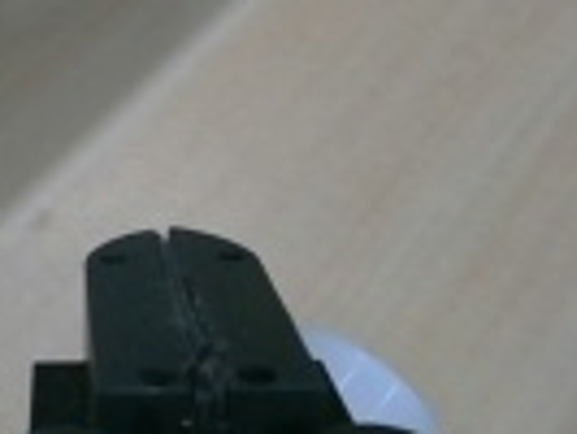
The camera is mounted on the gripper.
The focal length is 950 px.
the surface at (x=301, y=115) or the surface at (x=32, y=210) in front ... the surface at (x=32, y=210)
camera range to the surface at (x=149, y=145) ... 6in
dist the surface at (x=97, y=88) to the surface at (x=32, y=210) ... 1in
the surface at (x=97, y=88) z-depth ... 6in
